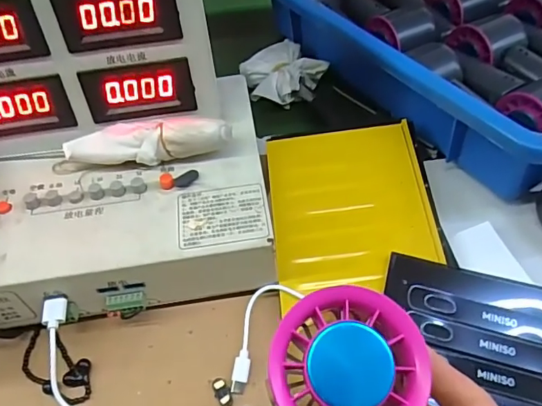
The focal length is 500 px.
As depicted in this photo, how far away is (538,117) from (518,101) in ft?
0.07

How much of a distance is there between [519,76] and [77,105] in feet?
1.21

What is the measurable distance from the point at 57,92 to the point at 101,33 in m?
0.06

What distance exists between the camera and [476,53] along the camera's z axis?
1.510ft

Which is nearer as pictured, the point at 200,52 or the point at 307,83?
the point at 200,52

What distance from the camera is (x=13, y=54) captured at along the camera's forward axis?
1.107ft

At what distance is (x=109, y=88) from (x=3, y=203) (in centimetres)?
12.3

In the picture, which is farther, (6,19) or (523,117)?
(523,117)

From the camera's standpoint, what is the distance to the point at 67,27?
329mm

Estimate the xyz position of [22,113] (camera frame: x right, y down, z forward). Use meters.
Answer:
(-0.182, -0.065, 0.363)

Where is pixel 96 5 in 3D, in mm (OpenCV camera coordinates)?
(-115, -130, 326)

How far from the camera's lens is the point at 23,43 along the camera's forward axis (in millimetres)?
334

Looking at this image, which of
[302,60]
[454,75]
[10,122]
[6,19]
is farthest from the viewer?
[302,60]

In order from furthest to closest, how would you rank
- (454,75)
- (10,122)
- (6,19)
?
1. (454,75)
2. (10,122)
3. (6,19)

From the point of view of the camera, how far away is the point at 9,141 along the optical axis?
374mm

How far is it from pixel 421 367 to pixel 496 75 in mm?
350

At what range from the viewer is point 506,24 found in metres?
0.47

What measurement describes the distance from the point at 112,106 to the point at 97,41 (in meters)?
0.05

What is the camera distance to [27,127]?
37.2 cm

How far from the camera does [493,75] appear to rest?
448 mm

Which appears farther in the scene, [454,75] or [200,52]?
[454,75]

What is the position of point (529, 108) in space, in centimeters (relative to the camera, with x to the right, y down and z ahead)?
(20.3, -7.5, 39.1)

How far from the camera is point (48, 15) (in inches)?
12.75
